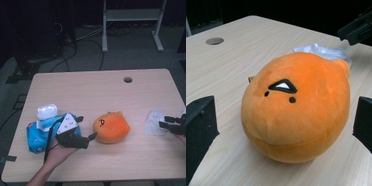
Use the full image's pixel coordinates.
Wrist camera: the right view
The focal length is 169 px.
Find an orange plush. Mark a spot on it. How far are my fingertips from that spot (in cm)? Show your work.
Where the fingertips would meet: at (285, 96), depth ≈ 11.2 cm
Orange plush: at (296, 106), depth ≈ 14.9 cm
Ahead = object depth − fingertip depth = 14.9 − 11.2 = 3.7 cm
Right of the fingertips ≈ 1.3 cm
Down from the fingertips ≈ 1.0 cm
Straight-line distance = √(ahead² + right² + down²) = √(3.7² + 1.3² + 1.0²) = 4.0 cm
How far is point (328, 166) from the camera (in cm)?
20.6
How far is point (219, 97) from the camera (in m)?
0.297
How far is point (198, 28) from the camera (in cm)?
226.1
